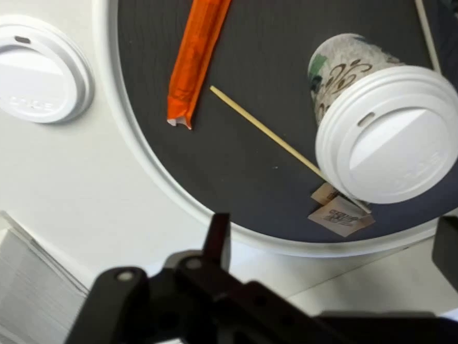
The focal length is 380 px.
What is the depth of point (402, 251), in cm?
52.7
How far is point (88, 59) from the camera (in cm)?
31.7
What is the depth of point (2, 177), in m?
0.385
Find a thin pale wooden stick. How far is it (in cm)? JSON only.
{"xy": [219, 94], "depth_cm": 32.3}
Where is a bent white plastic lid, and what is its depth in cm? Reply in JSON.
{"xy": [392, 125], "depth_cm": 21.7}
